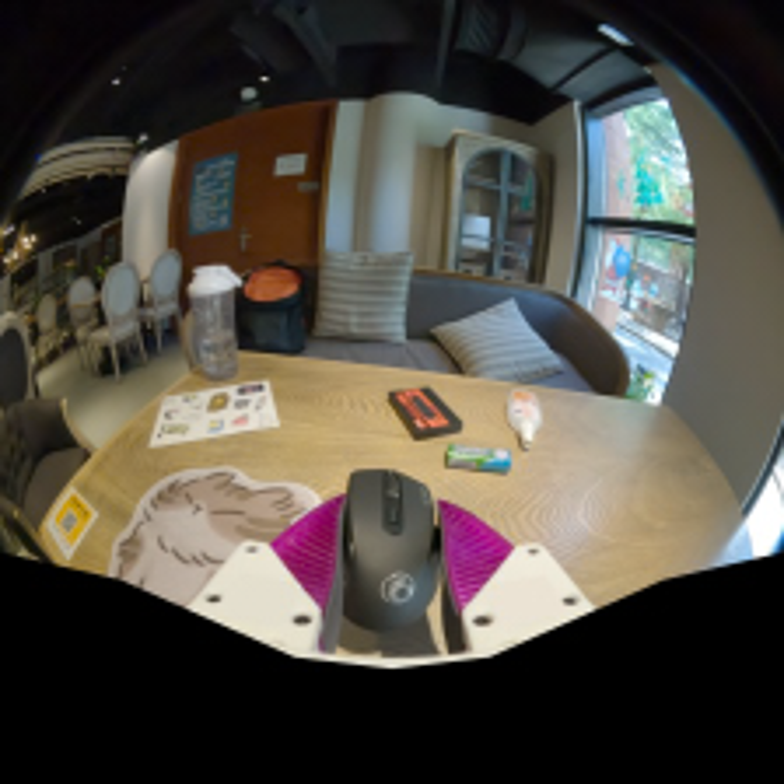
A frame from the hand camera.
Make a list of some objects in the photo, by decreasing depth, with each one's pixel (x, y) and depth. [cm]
1. wooden display cabinet: [498, 190]; 189.7 cm
2. striped pillow: [362, 295]; 134.1 cm
3. black orange backpack: [271, 299]; 122.3 cm
4. striped pillow: [495, 341]; 122.1 cm
5. gray sofa: [593, 362]; 115.4 cm
6. red black cassette tape: [421, 411]; 47.7 cm
7. white sticker sheet: [246, 407]; 46.9 cm
8. clear plastic water bottle: [211, 288]; 44.7 cm
9. green battery pack: [460, 456]; 38.1 cm
10. cat-shaped mat: [190, 523]; 25.7 cm

